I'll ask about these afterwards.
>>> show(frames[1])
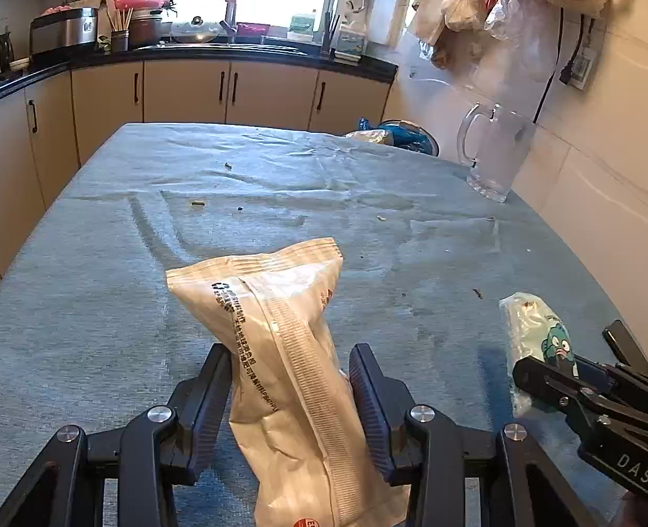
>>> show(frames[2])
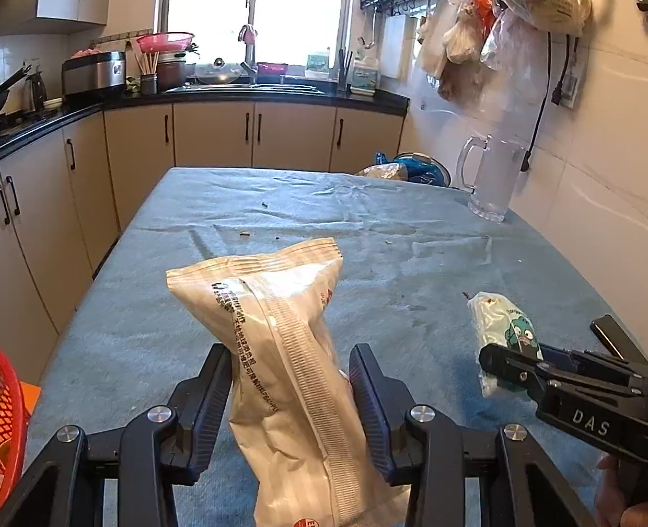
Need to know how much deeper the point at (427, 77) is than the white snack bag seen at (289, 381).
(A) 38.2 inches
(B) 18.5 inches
(A)
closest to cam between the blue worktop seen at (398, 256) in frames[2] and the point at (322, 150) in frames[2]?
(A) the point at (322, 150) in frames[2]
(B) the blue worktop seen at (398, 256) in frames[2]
(B)
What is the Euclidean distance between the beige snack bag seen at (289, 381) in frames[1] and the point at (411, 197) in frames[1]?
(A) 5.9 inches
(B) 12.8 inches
(B)
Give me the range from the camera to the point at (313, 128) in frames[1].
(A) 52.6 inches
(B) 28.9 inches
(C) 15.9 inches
(A)
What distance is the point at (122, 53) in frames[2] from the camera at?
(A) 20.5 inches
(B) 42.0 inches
(B)
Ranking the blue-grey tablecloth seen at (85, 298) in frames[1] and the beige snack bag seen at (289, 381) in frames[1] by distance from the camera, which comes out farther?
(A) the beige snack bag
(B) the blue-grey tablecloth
(B)
